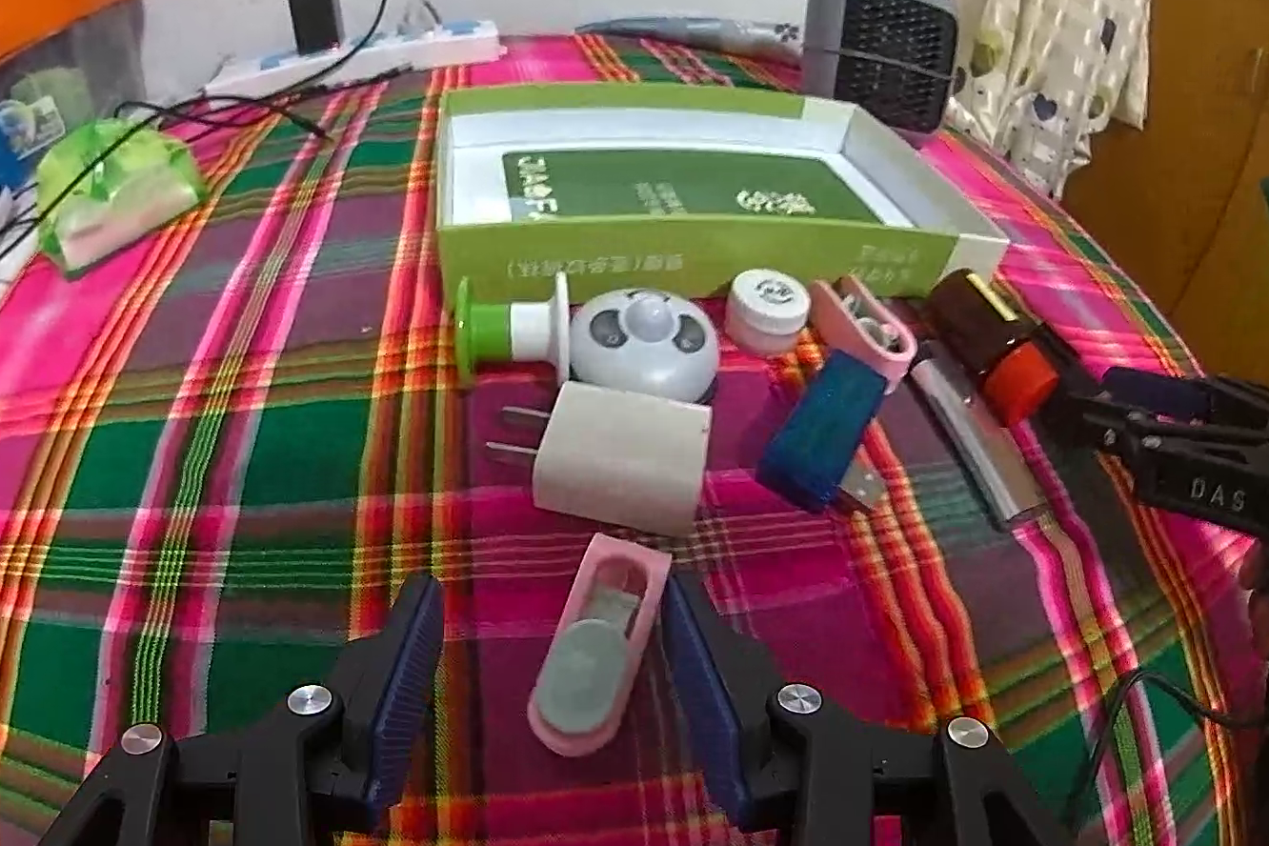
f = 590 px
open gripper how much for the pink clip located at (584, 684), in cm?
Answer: It's about 1.7 cm across.
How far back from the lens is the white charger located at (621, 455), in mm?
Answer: Looks like 135 mm.
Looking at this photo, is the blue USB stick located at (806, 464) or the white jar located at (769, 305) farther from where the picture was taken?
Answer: My answer is the white jar.
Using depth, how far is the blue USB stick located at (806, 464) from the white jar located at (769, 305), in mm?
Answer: ~58 mm
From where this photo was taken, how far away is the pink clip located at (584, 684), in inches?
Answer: Maybe 3.9 in.
